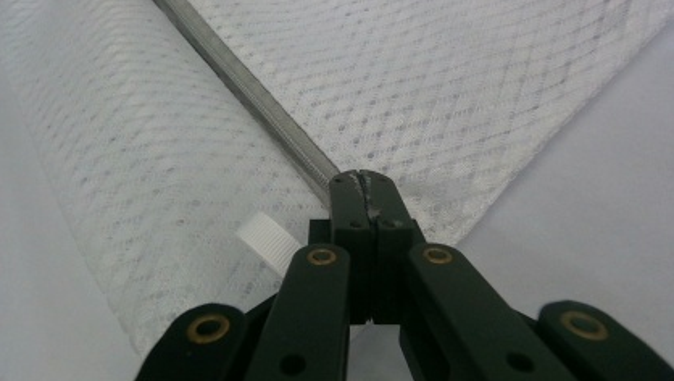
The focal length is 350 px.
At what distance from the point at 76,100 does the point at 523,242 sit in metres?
0.162

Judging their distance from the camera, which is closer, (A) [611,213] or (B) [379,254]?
(B) [379,254]

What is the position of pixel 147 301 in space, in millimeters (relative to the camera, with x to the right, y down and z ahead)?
(-49, 28, 90)

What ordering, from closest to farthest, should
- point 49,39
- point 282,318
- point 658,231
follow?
1. point 282,318
2. point 658,231
3. point 49,39

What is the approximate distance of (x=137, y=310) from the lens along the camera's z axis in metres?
0.089

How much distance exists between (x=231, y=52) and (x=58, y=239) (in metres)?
0.103

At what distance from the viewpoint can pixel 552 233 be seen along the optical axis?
0.334ft

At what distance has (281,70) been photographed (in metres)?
0.142

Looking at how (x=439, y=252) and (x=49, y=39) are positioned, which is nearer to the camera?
(x=439, y=252)

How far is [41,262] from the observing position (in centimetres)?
13.9

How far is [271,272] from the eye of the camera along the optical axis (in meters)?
0.092

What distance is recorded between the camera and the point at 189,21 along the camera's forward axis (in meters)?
0.167

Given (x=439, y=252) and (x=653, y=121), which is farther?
(x=653, y=121)

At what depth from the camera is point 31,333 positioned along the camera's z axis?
12.9cm

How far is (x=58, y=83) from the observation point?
142 millimetres

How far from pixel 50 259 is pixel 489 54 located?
7.36 inches

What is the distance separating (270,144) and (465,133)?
0.213 feet

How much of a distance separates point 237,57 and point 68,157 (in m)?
0.071

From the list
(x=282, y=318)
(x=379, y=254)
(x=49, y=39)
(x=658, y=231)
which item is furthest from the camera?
(x=49, y=39)

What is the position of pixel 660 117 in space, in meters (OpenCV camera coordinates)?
(0.100, -0.023, 0.107)

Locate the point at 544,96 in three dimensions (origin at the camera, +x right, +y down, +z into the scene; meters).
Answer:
(0.070, -0.032, 0.118)

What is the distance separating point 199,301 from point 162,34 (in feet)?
0.407

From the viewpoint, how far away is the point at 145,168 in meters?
0.103
